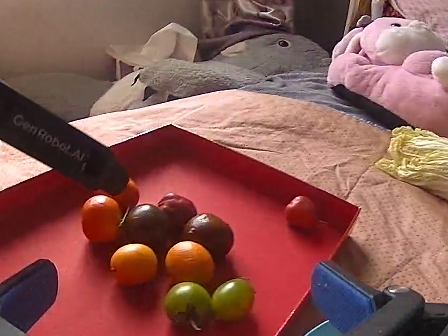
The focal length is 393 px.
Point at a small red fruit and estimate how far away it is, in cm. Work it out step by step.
Location: (302, 213)
Edge pixels: (300, 196), (302, 229)
Span in the image = √((302 - 300)² + (229 - 196)²) = 33 px
Physical span ≈ 3.1 cm
Depth = focal length · physical span / span in the image = 393 · 3.1 / 33 = 36.9 cm
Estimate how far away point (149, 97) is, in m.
1.006
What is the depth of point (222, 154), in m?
0.434
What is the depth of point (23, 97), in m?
0.146
